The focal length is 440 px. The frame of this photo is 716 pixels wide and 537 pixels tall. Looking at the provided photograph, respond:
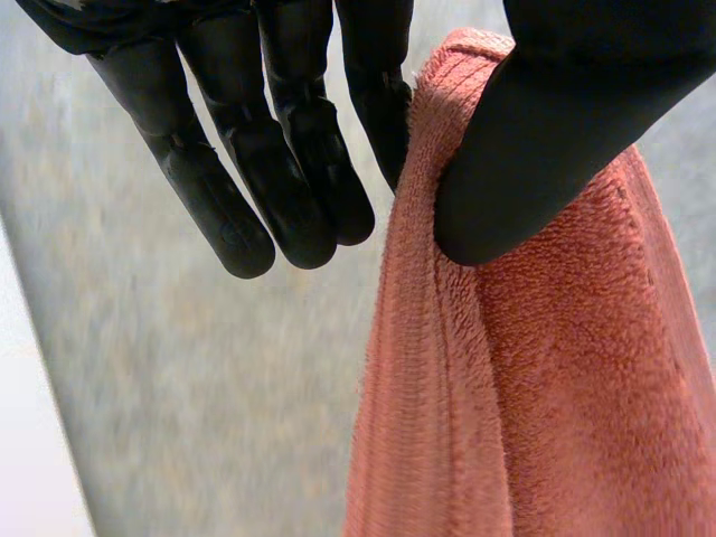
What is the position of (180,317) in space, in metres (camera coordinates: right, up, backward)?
(-0.231, -0.058, -0.567)

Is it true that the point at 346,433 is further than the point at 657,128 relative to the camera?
No

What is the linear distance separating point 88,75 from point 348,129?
0.35 meters

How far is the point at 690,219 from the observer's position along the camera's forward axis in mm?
730

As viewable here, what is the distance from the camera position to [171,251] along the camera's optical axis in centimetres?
57.4

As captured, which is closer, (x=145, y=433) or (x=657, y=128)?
(x=145, y=433)

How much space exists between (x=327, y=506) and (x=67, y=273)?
44.7cm

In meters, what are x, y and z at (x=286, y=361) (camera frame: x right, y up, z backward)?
(-0.096, -0.119, -0.583)

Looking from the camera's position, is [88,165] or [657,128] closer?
[88,165]

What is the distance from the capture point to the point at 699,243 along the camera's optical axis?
728 mm

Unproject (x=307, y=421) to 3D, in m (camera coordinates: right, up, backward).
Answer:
(-0.069, -0.197, -0.579)

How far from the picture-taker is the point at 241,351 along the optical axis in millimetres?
575

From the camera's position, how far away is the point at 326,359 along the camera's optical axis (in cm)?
59.2

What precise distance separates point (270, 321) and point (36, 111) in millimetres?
408

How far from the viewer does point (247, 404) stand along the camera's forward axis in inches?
22.40

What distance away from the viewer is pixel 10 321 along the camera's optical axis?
50.0 centimetres

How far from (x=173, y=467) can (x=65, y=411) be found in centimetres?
14.7

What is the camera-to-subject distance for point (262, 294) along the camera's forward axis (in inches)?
23.11

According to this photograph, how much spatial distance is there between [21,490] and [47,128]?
0.43 metres

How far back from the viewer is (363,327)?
0.60 m

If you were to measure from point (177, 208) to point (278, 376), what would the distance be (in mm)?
259
